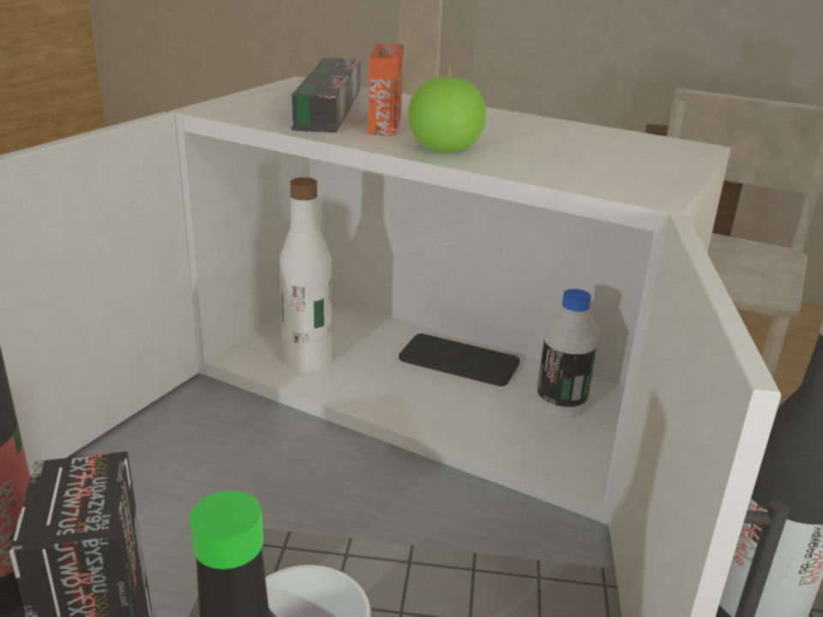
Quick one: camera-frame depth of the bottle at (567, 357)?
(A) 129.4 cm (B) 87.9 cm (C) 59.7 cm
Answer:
(B)
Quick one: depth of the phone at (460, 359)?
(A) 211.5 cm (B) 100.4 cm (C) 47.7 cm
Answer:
(B)
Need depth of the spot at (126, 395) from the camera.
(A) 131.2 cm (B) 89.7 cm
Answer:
(B)
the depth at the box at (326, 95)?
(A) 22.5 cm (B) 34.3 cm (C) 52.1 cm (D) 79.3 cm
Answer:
(D)
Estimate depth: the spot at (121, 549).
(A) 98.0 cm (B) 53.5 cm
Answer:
(B)
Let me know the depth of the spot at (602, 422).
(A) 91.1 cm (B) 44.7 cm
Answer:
(A)
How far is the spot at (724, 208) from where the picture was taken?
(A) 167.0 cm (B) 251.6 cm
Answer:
(B)
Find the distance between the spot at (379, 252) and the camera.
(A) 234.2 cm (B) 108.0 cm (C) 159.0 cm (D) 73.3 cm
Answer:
(B)
